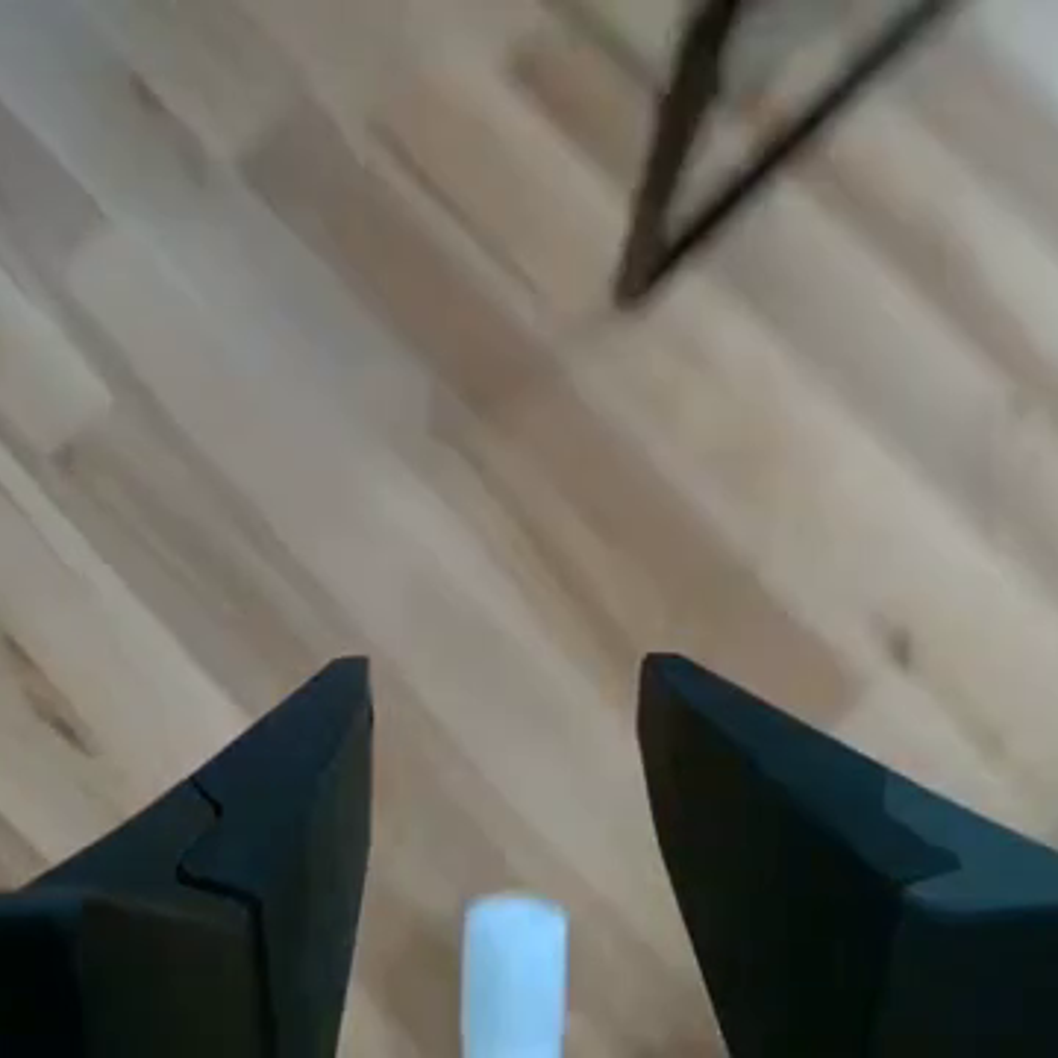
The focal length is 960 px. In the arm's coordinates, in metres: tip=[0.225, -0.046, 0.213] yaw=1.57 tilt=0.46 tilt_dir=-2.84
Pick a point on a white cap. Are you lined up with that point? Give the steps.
White cap: at (512, 924)
Where the gripper would land: (554, 631)
Offset right in the image ≈ -0.014 m
Offset up in the image ≈ -0.099 m
Image right, in the arm's axes = (cos(yaw), sin(yaw)) = (cos(1.57), sin(1.57)) = (0.001, 1.000)
Image up, in the arm's axes = (-sin(yaw), cos(yaw)) = (-1.000, 0.001)
Move = offset right × image right + offset up × image up = -0.014 × (0.001, 1.000) + (-0.099) × (-1.000, 0.001) = (0.099, -0.014) m
Goal = tip + move = (0.225, -0.046) + (0.099, -0.014) = (0.324, -0.060) m
Distance to move = √(0.099² + (-0.014)²) = 0.100 m
Lined up (within 0.02 m)? 0.100 ≥ 0.02, so no
